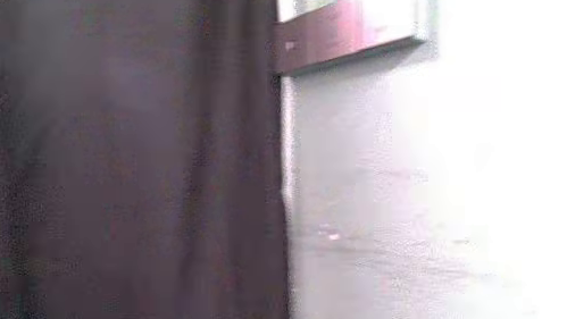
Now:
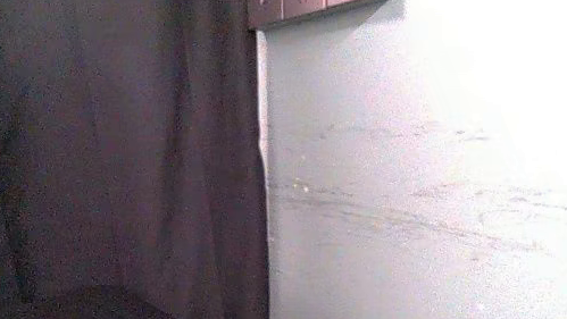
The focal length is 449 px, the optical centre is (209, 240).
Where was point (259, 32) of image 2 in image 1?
[285, 78]
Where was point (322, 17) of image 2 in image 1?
[352, 61]
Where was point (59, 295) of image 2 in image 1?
out of view
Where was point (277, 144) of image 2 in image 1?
[303, 190]
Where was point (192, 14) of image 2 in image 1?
[219, 58]
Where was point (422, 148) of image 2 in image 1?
[462, 192]
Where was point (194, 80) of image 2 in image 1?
[219, 122]
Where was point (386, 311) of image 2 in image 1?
out of view
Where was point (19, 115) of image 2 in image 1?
[40, 150]
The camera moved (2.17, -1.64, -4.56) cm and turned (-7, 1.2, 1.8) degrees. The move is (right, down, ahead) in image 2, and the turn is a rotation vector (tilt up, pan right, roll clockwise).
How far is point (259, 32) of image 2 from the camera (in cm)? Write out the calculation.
Match in image 1: (285, 78)
Lens distortion: small
With the camera's turn undone = (285, 78) rotated by (7, -1.2, -1.8) degrees = (273, 11)
Parallax in y = 11 − 32 = -21 px
Pixels from centre = 11 − 240 = -229 px
Depth = (focal length × move down − pixels from centre × move ahead) / parallax = (449 × (-1.64) − (-229) × (-4.56)) / (-21) = (-736.36 − 1044.24) / (-21) = -1780.6 / (-21) = 84.8 cm
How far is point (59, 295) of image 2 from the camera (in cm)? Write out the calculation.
Match in image 1: out of view, so can't triangulate
Estimated depth ≈ 86.2 cm
